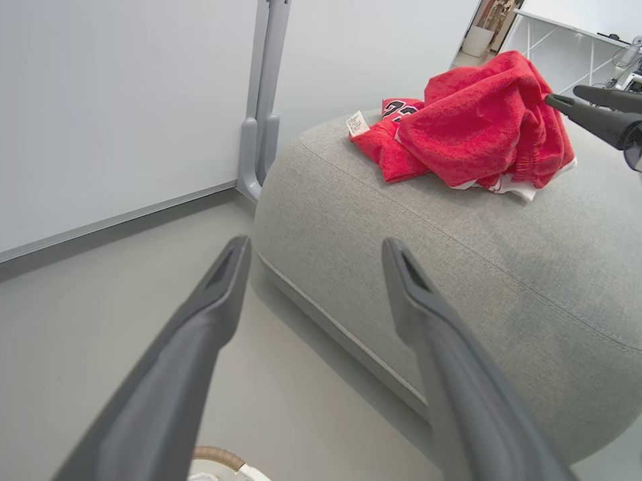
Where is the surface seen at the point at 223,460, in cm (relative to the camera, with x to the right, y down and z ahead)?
(-9.4, 21.5, 31.5)

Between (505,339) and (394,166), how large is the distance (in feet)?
0.751

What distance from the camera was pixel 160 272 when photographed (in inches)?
24.59

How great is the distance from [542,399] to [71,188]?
0.710m

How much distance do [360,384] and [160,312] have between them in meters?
0.367

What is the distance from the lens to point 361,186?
42.6 cm

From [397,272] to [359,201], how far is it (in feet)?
1.103

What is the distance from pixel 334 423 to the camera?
0.509 meters

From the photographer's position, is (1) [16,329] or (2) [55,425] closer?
(2) [55,425]

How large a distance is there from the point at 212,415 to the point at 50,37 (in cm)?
55.5

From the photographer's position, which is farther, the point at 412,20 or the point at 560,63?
the point at 560,63

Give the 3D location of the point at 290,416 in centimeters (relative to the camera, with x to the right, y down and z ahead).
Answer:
(-4.6, 26.8, 49.9)

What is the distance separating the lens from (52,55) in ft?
1.273

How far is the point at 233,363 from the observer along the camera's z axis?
534 mm

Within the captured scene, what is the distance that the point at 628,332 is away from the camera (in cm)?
32.9

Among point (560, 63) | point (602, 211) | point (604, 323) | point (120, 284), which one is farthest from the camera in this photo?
point (560, 63)

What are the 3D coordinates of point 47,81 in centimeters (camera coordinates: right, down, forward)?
(-36.6, -21.4, 40.0)

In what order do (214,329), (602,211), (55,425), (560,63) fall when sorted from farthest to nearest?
(560,63) > (602,211) > (55,425) > (214,329)

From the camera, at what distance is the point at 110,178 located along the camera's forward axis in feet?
1.799

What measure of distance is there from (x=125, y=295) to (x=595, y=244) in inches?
27.83

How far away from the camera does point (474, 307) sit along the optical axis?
367 millimetres

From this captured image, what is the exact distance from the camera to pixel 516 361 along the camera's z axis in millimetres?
355

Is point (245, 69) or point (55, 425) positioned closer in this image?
point (55, 425)
